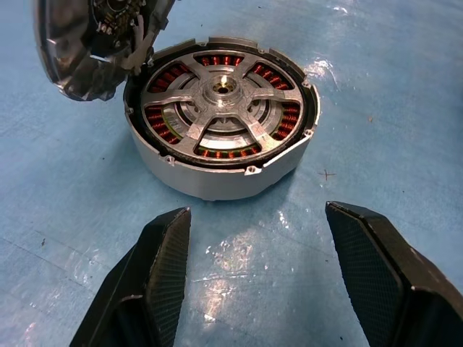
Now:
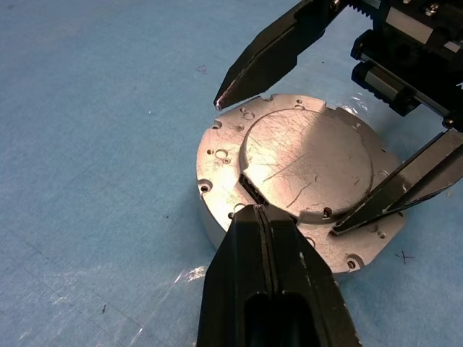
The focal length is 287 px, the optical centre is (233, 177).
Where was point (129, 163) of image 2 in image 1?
[63, 113]
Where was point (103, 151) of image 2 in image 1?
[35, 105]
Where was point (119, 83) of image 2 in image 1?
hidden
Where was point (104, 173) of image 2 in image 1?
[37, 124]
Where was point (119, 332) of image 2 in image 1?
[60, 260]
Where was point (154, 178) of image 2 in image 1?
[89, 126]
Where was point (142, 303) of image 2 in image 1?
[80, 233]
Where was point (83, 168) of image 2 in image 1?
[15, 121]
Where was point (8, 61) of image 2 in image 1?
out of view
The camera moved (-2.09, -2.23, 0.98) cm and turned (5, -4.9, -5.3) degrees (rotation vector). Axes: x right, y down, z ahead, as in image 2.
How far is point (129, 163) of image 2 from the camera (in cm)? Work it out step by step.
Same point in image 1: (63, 113)
Lens distortion: small
With the camera's turn undone = (63, 113) rotated by (-5, 4.9, 5.3) degrees = (102, 128)
Disparity in y = 128 - 163 = -35 px
Pixels from centre = 128 - 177 = -49 px
Depth = (focal length · move down - pixels from centre · move ahead) / disparity = (287 · (-2.23) - (-49) · 0.98) / (-35) = (-640.01 - (-48.02)) / (-35) = -591.99 / (-35) = 16.9 cm
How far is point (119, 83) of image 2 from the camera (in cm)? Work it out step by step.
Same point in image 1: hidden, so can't triangulate
Estimated depth ≈ 20.7 cm
